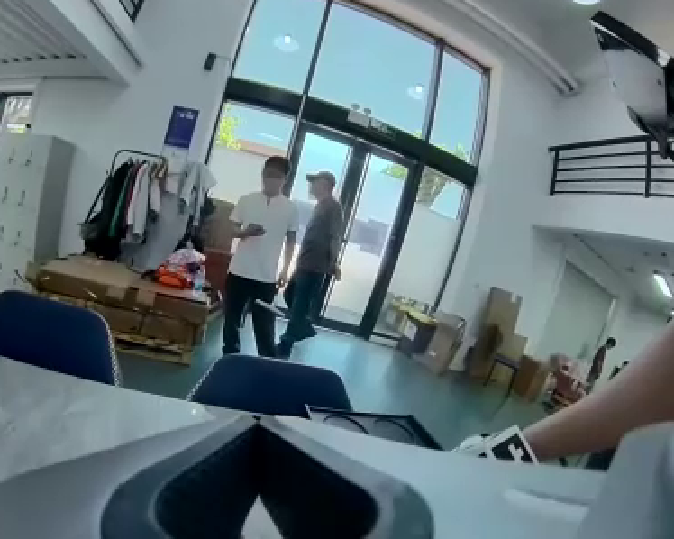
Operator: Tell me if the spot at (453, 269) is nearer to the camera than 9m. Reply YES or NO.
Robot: YES.
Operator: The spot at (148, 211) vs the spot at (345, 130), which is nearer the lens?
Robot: spot at (148, 211)
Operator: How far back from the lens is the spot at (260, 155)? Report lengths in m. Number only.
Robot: 2.92
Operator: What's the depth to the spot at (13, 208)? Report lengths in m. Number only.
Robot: 1.47
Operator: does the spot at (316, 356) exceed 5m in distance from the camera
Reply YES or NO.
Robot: NO.
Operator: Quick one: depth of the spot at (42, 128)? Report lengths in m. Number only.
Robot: 1.74
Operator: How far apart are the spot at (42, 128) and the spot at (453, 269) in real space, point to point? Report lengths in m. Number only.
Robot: 5.50
